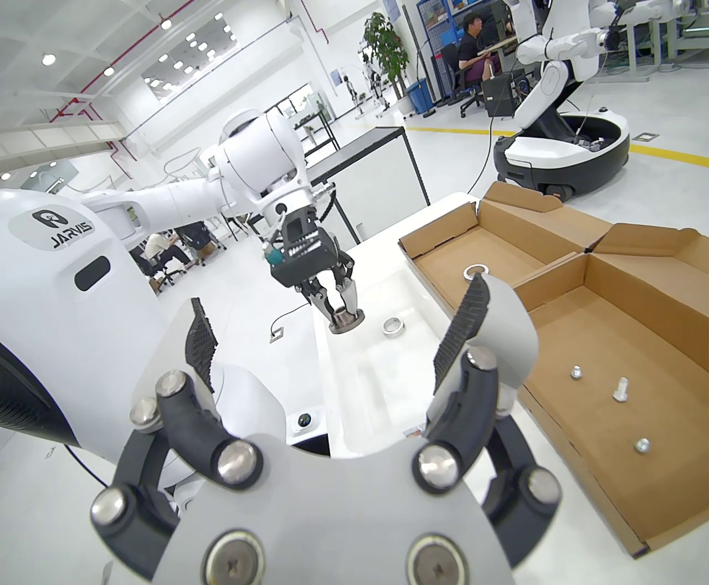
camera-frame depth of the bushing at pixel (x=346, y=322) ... 0.379 m
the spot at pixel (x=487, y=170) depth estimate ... 2.369 m
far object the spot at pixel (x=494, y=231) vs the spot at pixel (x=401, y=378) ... the spot at pixel (x=494, y=231)
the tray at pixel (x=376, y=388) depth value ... 0.483 m
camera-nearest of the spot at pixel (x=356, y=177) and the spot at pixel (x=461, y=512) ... the spot at pixel (x=461, y=512)
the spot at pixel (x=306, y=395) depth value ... 1.551 m
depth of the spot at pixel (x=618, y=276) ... 0.353 m
